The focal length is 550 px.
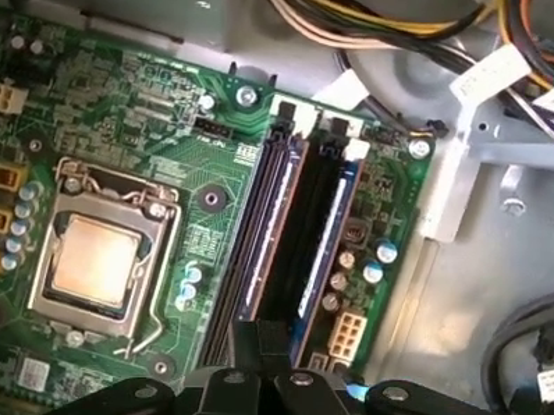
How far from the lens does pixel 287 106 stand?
0.203 m

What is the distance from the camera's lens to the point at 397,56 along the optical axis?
0.766ft

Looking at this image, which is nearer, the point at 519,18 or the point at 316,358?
the point at 519,18

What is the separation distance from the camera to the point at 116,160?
218 mm

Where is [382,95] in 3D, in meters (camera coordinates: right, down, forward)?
(0.043, -0.047, 0.234)

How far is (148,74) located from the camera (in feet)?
0.705

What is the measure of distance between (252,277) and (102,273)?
61mm

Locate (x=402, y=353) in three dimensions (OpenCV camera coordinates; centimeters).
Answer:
(5.6, 6.5, 25.6)

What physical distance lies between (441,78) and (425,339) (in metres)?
0.115

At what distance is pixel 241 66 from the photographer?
226mm

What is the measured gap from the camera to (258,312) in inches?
8.54

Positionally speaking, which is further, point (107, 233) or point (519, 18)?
point (107, 233)

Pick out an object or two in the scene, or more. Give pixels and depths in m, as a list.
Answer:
- CPU socket [99, 265]: 0.217 m

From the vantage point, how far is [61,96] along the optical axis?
0.212m

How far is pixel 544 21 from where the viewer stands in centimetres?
20.0

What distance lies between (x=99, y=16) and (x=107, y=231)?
0.287ft

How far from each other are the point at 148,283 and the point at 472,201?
14.4cm
